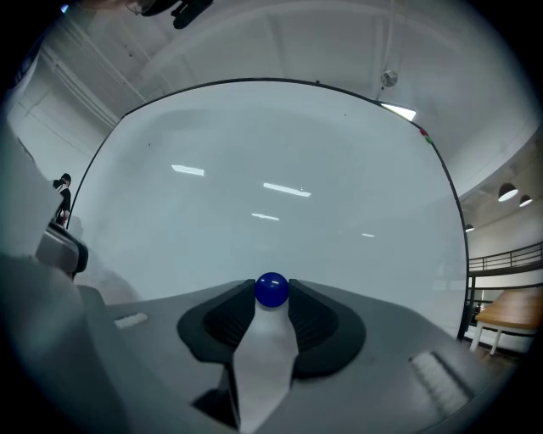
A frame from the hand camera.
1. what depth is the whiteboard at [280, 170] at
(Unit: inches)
About 6.1 in
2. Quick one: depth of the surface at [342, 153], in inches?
About 6.6 in
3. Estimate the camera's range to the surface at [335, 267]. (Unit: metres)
About 0.121 m
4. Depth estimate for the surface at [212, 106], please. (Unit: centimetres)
About 20.4 cm
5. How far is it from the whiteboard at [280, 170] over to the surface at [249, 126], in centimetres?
About 10.2 cm
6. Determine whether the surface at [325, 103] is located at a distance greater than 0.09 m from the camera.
Yes
